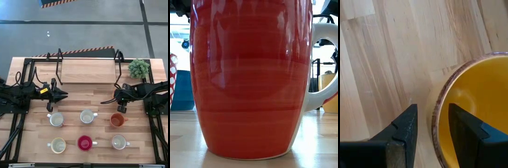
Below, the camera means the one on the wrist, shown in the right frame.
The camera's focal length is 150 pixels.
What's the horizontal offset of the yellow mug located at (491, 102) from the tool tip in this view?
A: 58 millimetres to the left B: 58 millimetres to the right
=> B
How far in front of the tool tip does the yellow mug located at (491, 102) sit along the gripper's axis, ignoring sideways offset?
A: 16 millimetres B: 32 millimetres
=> B
